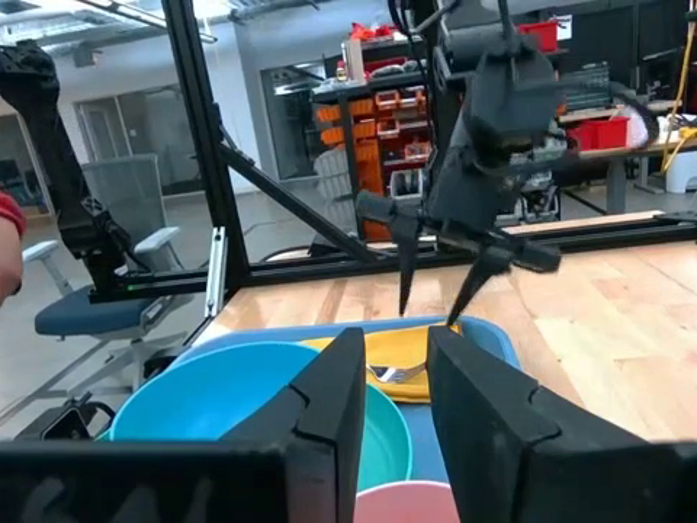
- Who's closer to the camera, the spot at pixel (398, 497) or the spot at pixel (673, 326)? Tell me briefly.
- The spot at pixel (398, 497), I think.
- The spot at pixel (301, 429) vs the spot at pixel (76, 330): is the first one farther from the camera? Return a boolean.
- False
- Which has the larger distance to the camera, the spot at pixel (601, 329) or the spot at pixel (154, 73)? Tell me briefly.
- the spot at pixel (154, 73)
